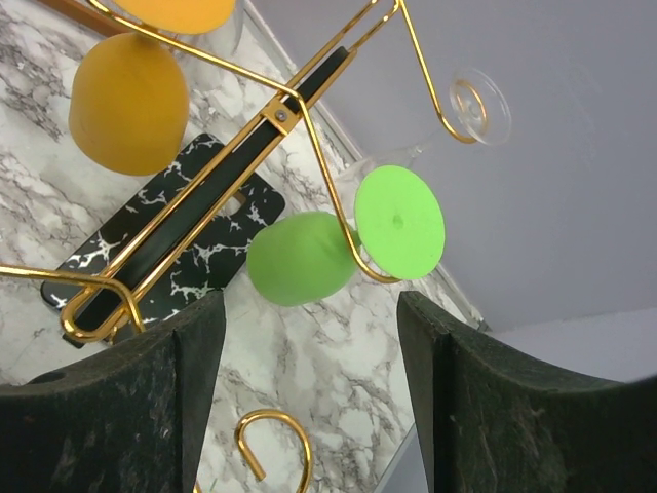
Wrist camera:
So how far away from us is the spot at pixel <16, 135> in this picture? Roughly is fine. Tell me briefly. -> 41 cm, roughly.
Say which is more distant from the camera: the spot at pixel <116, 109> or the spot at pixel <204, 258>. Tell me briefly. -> The spot at pixel <204, 258> is further.
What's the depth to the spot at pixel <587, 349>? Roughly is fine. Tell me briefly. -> Roughly 54 cm.
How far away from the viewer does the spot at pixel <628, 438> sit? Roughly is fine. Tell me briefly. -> The camera is 4 cm from the spot at pixel <628, 438>.
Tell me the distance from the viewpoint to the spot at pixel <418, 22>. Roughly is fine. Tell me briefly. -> Depth: 50 cm.
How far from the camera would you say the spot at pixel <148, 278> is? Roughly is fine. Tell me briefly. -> 18 cm.
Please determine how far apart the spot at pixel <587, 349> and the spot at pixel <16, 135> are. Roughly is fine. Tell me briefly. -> Looks like 73 cm.
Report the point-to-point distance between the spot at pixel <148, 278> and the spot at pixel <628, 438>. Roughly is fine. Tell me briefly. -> Estimated: 18 cm.
